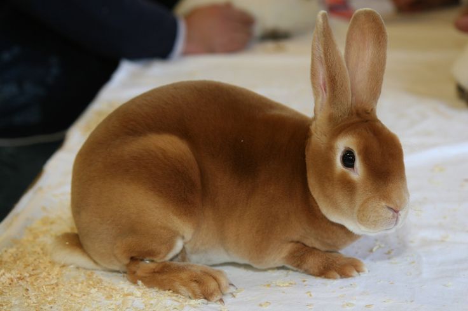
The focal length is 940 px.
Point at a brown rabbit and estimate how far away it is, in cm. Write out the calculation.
Position in the image: (241, 174)
Edges: (58, 240), (386, 129)
Size in pixels = sqrt((386 - 58)**2 + (240 - 129)**2) = 346 px
Actual size ~ 30.0 cm
Depth = focal length * actual size / size in pixels = 940 * 30.0 / 346 = 81.5 cm
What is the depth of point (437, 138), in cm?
106.9
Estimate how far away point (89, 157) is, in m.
0.82
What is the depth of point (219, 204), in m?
0.82
